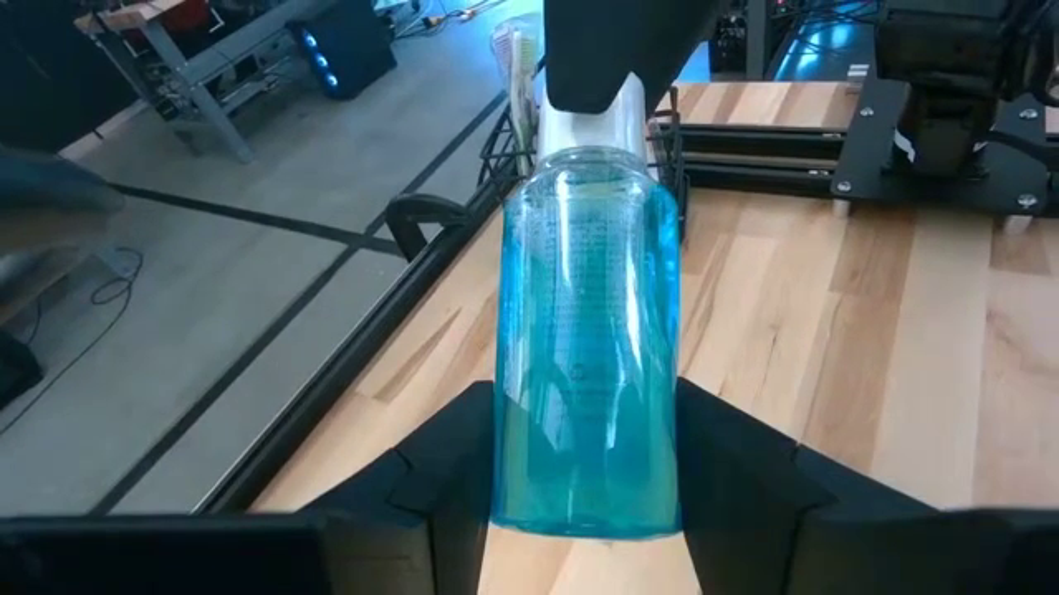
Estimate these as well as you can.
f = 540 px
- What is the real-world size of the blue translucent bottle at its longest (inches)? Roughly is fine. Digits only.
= 3
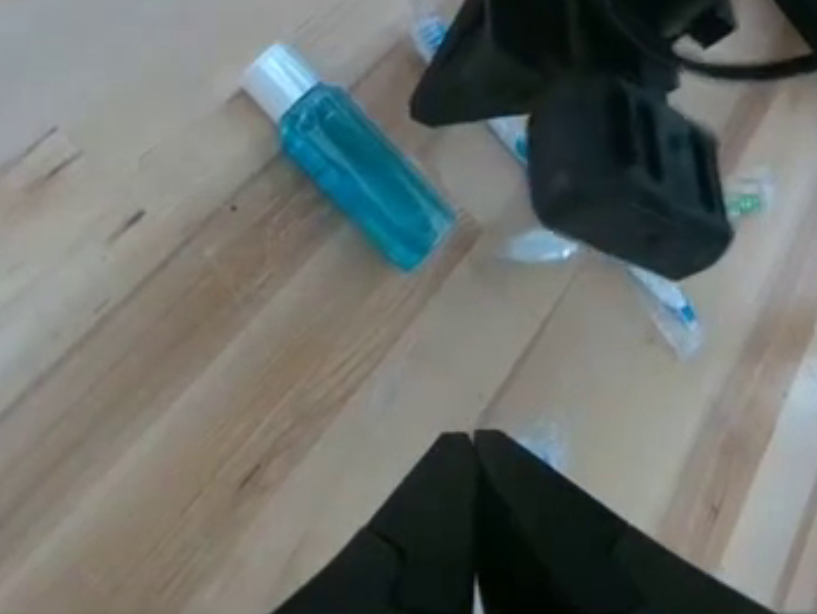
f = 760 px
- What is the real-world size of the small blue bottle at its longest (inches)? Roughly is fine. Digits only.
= 4
